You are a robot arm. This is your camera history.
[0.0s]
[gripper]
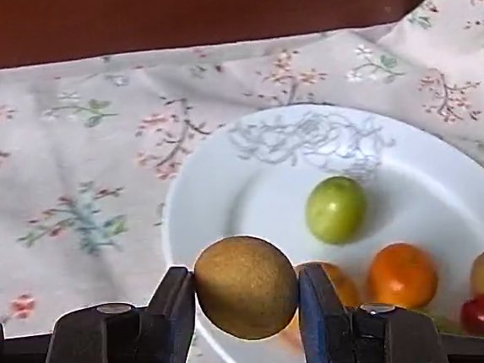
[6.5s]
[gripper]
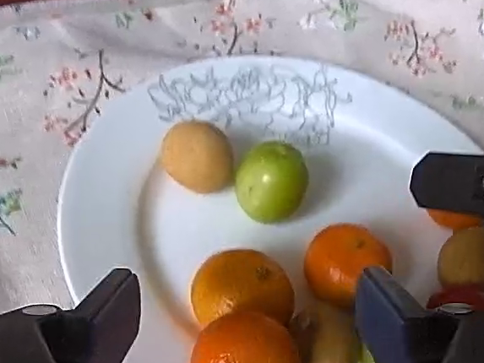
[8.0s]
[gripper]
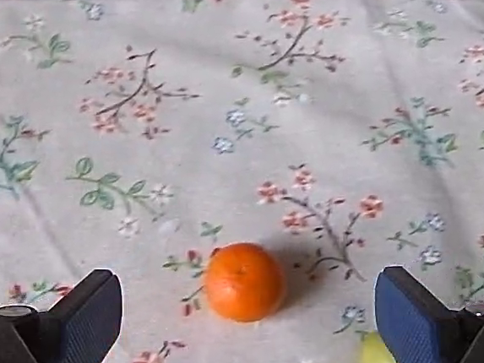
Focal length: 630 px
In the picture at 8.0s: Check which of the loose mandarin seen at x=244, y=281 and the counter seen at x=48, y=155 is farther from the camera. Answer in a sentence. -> When the loose mandarin seen at x=244, y=281 and the counter seen at x=48, y=155 are compared by camera distance, the farther is the counter.
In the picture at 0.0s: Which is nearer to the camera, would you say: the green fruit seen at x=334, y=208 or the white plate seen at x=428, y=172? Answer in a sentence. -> Depth-wise, of the green fruit seen at x=334, y=208 and the white plate seen at x=428, y=172, the nearer is the green fruit.
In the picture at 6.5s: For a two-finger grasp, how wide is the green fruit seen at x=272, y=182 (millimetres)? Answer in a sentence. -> For the green fruit seen at x=272, y=182, the width is 29 millimeters.
